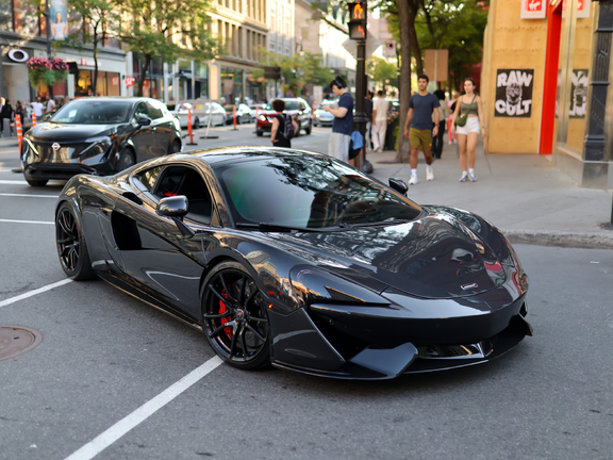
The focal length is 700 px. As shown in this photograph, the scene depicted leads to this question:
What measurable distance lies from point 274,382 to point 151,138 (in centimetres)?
1091

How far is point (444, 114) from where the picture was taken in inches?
772

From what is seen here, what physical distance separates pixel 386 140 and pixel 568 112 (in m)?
8.32

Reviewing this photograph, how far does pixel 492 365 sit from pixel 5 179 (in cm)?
1275

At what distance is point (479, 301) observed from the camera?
370 cm

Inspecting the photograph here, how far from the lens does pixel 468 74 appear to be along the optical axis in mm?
51759

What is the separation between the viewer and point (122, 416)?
3.48 metres

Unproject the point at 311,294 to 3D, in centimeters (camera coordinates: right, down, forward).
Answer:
(2, 33, 359)

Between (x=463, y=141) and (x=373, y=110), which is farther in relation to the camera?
(x=373, y=110)

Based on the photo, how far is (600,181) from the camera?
1152 cm

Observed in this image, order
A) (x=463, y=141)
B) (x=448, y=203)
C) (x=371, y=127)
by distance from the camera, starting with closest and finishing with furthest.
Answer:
(x=448, y=203) < (x=463, y=141) < (x=371, y=127)

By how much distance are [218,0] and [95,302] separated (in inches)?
2656

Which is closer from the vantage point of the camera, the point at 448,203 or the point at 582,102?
the point at 448,203

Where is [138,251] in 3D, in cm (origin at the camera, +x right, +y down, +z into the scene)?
(-119, 15, 500)

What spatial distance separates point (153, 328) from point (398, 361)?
206 cm

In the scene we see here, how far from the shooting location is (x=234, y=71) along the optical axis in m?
73.8

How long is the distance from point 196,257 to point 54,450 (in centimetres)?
155

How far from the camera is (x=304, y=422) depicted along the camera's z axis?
3.39 m

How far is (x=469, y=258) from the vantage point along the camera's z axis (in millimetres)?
4148

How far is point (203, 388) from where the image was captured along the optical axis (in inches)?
151

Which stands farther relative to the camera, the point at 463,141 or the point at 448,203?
the point at 463,141

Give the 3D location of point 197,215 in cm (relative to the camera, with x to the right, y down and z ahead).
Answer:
(-71, -9, 461)

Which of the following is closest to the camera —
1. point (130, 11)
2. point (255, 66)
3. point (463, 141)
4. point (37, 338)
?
point (37, 338)
